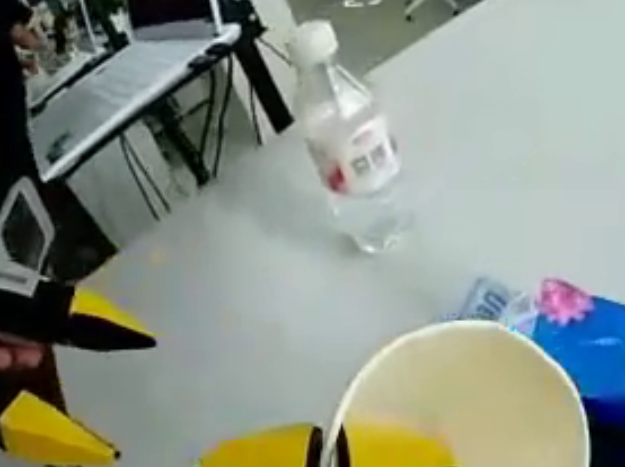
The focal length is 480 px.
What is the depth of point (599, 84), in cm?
41.9
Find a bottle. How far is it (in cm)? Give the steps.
Position in the image: (339, 116)
Opposite edges: (310, 150), (383, 121)
Size in pixels = √((383 − 310)² + (150 − 121)²) = 79 px
True size ≈ 5.1 cm
Depth = focal length × true size / size in pixels = 480 × 5.1 / 79 = 31.0 cm
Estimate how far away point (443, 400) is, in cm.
11.2
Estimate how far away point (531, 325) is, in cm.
23.8
